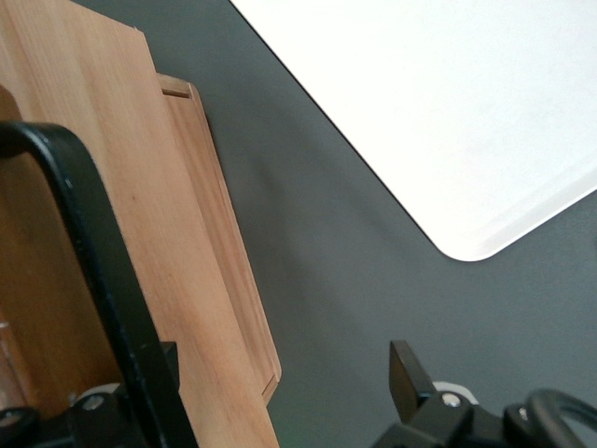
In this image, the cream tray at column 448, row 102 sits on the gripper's right.
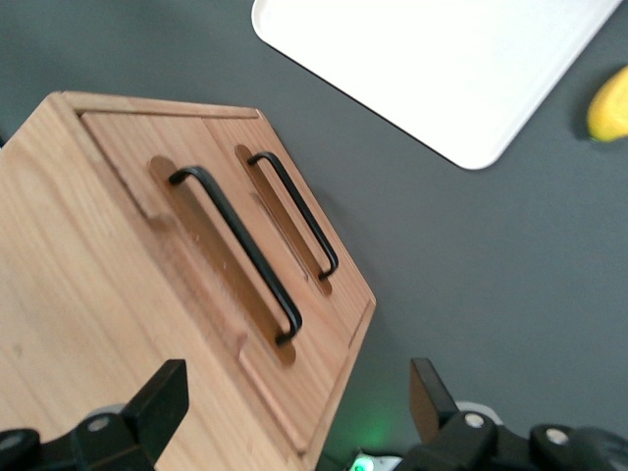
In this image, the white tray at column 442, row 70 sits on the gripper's right.
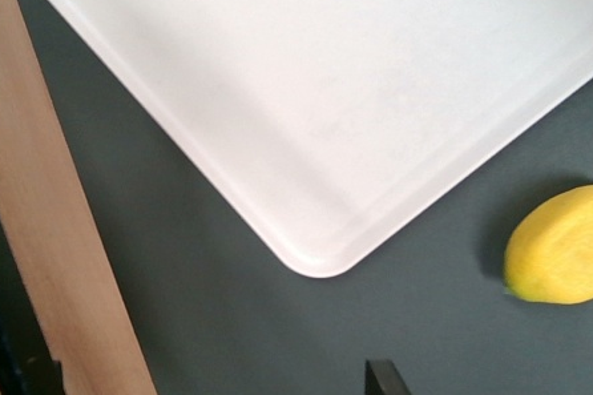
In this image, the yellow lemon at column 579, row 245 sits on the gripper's right.
